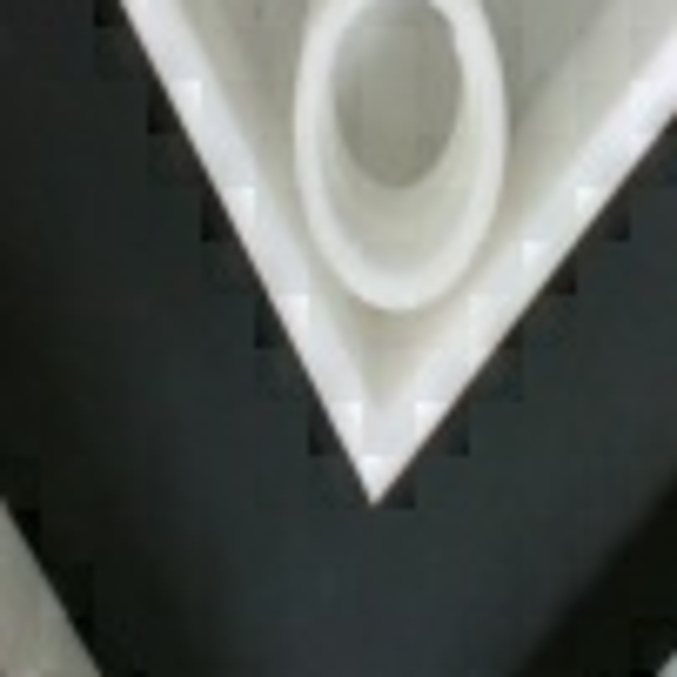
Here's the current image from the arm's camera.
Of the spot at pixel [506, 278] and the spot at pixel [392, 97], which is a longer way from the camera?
Of the spot at pixel [506, 278] and the spot at pixel [392, 97], the one farther from the camera is the spot at pixel [392, 97].
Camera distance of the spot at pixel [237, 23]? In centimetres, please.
The distance between the lens and the spot at pixel [237, 23] is 18.2 cm.
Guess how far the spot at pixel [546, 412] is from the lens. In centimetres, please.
The camera is separated from the spot at pixel [546, 412] by 20.1 cm.
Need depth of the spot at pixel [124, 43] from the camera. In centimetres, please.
From the look of it, the spot at pixel [124, 43] is 18.5 cm from the camera.
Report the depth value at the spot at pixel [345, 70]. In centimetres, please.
In camera coordinates, the spot at pixel [345, 70] has a depth of 18.5 cm.
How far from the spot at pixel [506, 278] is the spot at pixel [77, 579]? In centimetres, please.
Straight-line distance, the spot at pixel [77, 579] to the spot at pixel [506, 278]: 9.4 cm.
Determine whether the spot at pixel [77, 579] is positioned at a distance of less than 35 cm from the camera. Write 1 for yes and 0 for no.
1
